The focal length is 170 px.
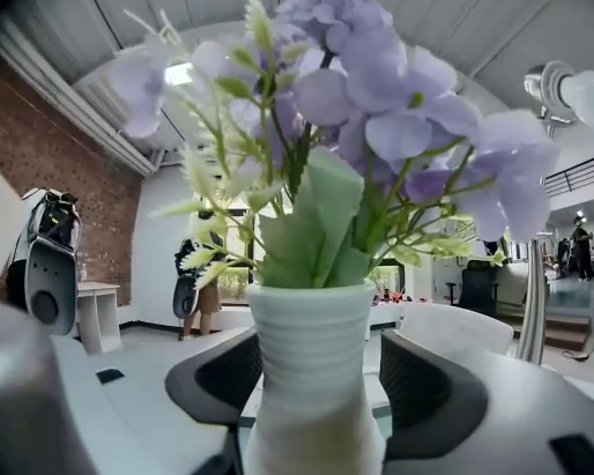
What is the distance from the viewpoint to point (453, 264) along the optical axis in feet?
6.724

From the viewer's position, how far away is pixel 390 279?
273.5 centimetres

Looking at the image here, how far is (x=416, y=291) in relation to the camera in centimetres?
228.5

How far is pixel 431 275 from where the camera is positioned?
2.023 metres

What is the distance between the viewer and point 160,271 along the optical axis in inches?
93.25

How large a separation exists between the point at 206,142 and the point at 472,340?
3.407 meters

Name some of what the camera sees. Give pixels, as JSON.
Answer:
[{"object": "white ribbed vase", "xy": [306, 420]}]

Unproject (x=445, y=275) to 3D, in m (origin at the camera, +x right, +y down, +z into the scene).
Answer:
(2.204, 0.554, 2.013)

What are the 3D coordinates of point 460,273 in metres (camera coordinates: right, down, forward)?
(2.565, 0.543, 2.015)

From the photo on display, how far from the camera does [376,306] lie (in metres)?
2.261

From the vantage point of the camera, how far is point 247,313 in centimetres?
230.6

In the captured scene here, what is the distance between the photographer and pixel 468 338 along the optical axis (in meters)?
0.293

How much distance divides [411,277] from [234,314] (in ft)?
9.235
